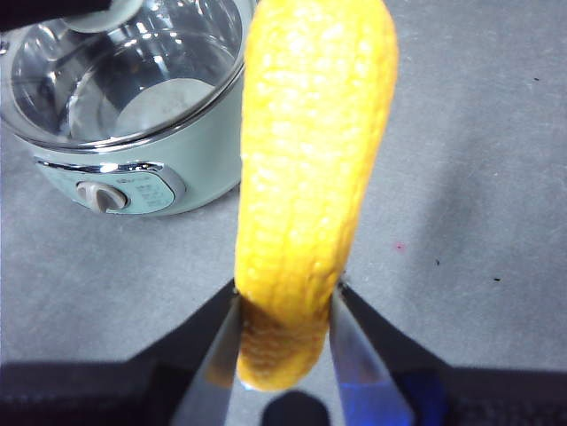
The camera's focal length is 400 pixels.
please estimate depth for the pot at (199, 155)
[A] 678mm
[B] 317mm
B
the depth at the point at (290, 247)?
[A] 111mm
[B] 53mm
A
Estimate, in the real 3D scene, the distance from the yellow corn at (310, 160) to the point at (453, 211).
[A] 78mm
[B] 682mm
[C] 161mm
[D] 331mm
D
how far the point at (176, 19) from the pot at (199, 155)
[A] 160mm
[B] 305mm
A
Tell me the distance between the point at (253, 270) and the point at (99, 18).
[A] 267mm
[B] 148mm
A
the depth at the yellow corn at (310, 160)?
[A] 34mm
[B] 102mm
[C] 59mm
B
Which sits in front relative to the camera, the point at (47, 107) or the point at (549, 161)?
[A] the point at (47, 107)
[B] the point at (549, 161)
A
Estimate, in the real 3D scene, the distance from the point at (290, 247) to the point at (47, 107).
[A] 230mm
[B] 339mm
B
